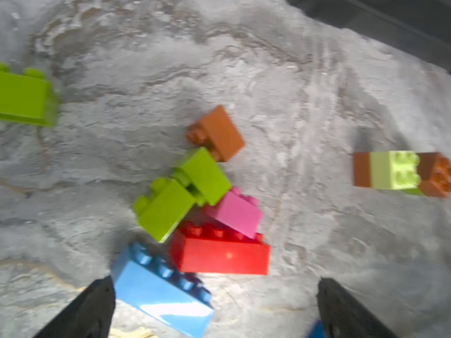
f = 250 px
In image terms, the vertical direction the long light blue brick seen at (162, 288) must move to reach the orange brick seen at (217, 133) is up.
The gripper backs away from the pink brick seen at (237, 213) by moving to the left.
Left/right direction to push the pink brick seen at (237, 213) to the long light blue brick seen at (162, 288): left.
